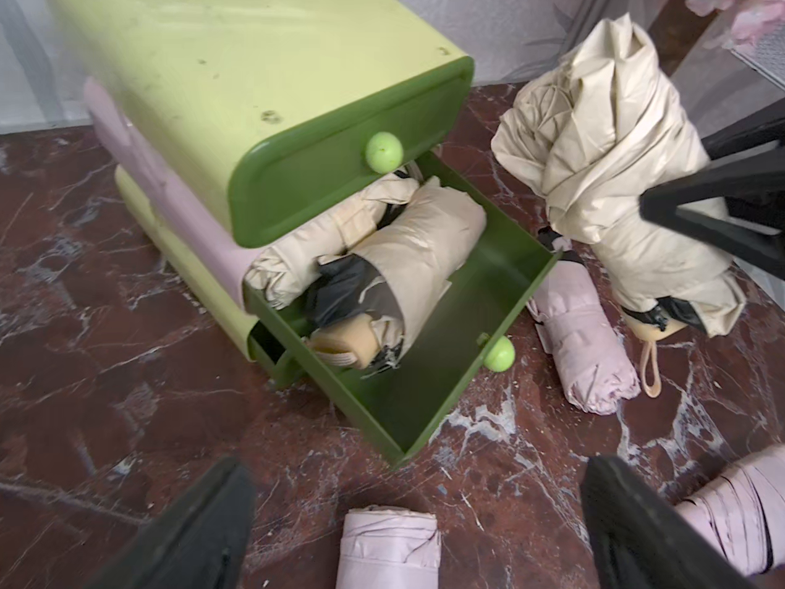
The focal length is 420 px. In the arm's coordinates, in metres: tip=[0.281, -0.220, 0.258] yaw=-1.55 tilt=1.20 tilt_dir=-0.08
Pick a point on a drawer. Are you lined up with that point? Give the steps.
Drawer: pixel (252, 52)
Where the gripper would land if lowered vertically: (320, 577)
Gap right in the picture ≈ -0.086 m
Gap up in the picture ≈ 0.194 m
Picture right, in the arm's axes = (cos(yaw), sin(yaw)) = (cos(-1.55), sin(-1.55)) = (0.021, -1.000)
Picture up, in the arm's axes = (-sin(yaw), cos(yaw)) = (1.000, 0.021)
Move = gap right × picture right + gap up × picture up = -0.086 × (0.021, -1.000) + 0.194 × (1.000, 0.021) = (0.192, 0.090) m
Target = tip + move = (0.281, -0.220) + (0.192, 0.090) = (0.473, -0.130) m
Length of the move = √(0.192² + 0.090²) = 0.212 m
Lined up (within 0.02 m)? 0.212 ≥ 0.02, so no
